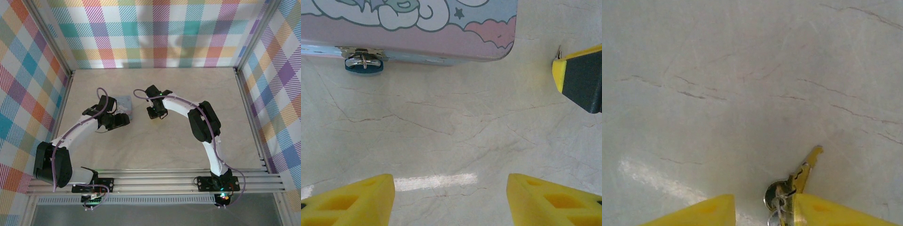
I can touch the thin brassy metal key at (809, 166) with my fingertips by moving 17 millimeters right, 9 millimeters up and 11 millimeters forward.
